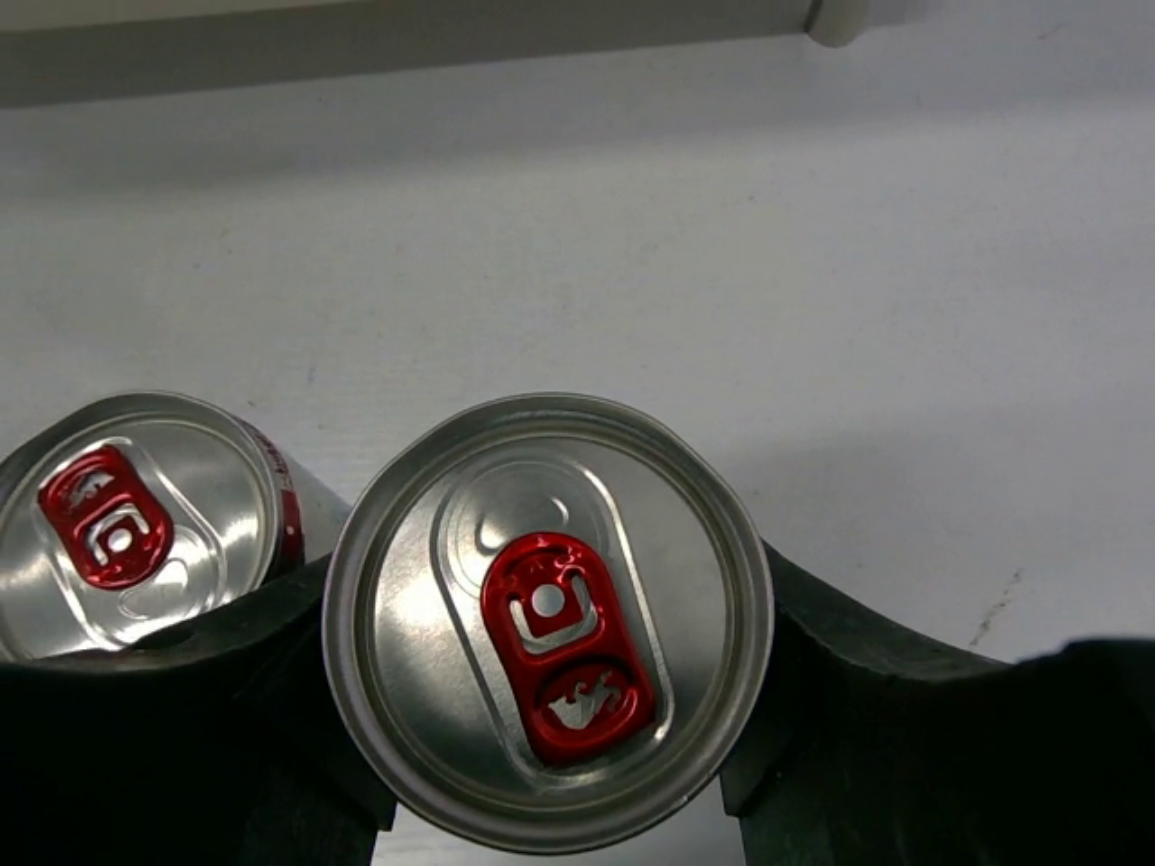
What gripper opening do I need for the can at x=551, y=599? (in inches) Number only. 2.0
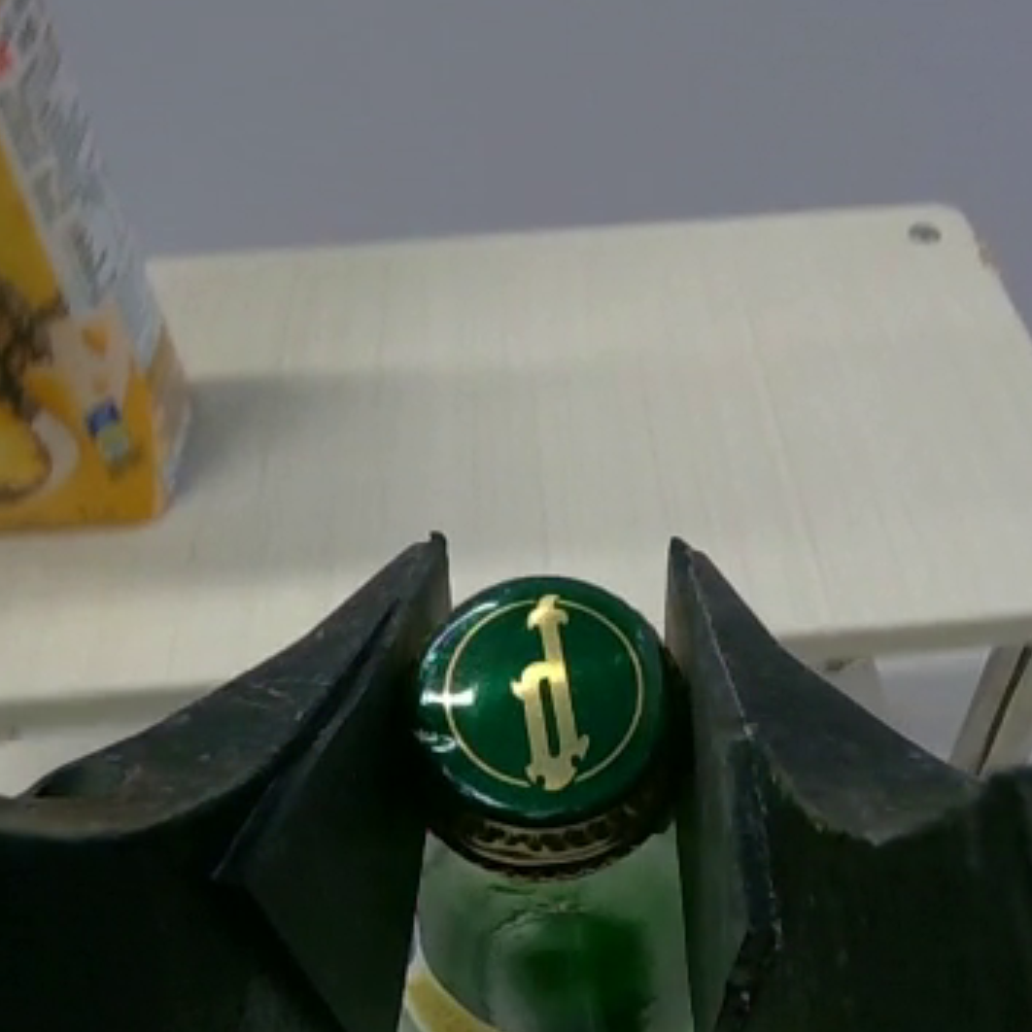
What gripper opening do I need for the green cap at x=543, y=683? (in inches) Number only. 1.0
